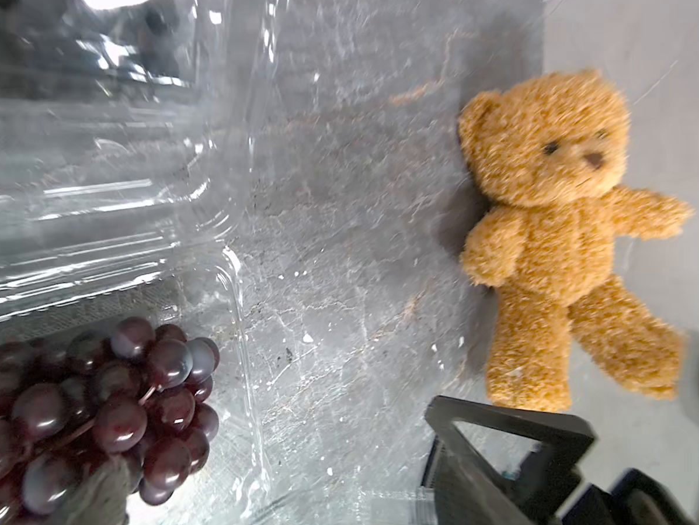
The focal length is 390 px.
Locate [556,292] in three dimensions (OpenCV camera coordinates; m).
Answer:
(0.191, 0.027, 0.410)

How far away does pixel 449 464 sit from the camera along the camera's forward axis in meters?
0.097

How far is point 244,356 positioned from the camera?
248 mm

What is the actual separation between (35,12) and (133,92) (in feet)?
0.164

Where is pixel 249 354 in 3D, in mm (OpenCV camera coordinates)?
(-67, 57, 251)

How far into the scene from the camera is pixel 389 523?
36.4 cm

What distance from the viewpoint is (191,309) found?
0.221m

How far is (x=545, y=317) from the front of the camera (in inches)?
16.05

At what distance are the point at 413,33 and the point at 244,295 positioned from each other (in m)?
0.258

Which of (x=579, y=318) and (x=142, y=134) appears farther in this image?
(x=579, y=318)

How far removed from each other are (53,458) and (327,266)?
0.203m

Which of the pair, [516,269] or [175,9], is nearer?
[175,9]

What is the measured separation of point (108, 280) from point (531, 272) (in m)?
0.368

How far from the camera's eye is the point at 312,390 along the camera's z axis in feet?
0.956

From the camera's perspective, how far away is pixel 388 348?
35.0 cm

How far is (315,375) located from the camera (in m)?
0.293

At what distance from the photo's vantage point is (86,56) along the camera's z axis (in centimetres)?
17.6

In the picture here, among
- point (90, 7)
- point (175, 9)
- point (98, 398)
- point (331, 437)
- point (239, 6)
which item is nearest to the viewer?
point (98, 398)

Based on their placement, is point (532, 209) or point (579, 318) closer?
point (532, 209)

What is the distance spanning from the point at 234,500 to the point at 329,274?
158 mm

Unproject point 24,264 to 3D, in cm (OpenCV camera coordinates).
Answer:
(-15.2, 0.1, 16.1)

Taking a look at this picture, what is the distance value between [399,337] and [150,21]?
286 mm

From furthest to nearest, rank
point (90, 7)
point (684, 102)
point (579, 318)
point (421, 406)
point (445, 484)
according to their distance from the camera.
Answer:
point (684, 102) > point (579, 318) > point (421, 406) > point (90, 7) > point (445, 484)
